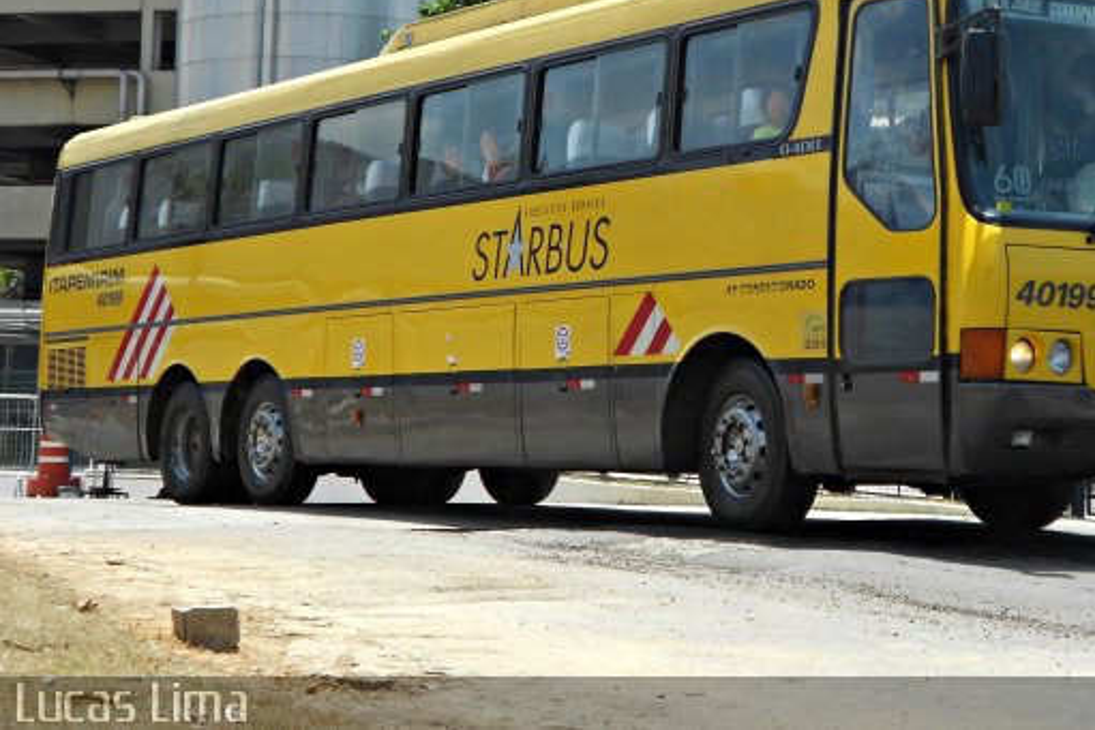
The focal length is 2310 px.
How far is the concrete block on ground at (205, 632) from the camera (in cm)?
907.8
